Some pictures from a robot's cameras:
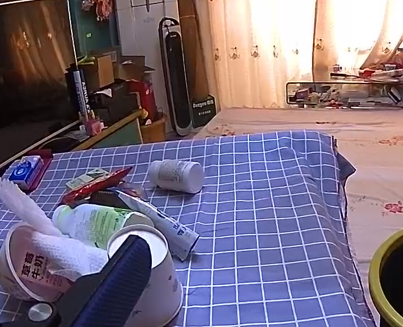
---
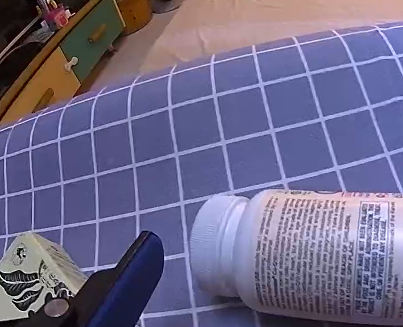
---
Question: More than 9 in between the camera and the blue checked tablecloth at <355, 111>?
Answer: No

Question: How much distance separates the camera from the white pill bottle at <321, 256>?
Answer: 3.9 in, roughly.

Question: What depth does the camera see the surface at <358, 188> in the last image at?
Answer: It's about 5.9 in away.

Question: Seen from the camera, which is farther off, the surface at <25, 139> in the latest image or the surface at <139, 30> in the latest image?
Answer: The surface at <139, 30> in the latest image, I'd say.

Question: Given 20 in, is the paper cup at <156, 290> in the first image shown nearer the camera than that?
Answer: Yes

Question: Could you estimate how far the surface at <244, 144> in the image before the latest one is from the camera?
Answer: Depth: 24.7 in.

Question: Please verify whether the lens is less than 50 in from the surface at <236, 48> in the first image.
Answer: No

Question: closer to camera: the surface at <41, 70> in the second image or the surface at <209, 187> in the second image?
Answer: I'd say the surface at <209, 187> in the second image.

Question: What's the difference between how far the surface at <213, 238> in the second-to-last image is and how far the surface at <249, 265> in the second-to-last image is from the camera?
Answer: The surface at <213, 238> in the second-to-last image sits 2.2 in further back.

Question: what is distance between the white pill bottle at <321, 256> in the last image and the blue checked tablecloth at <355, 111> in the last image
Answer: approx 3.9 in

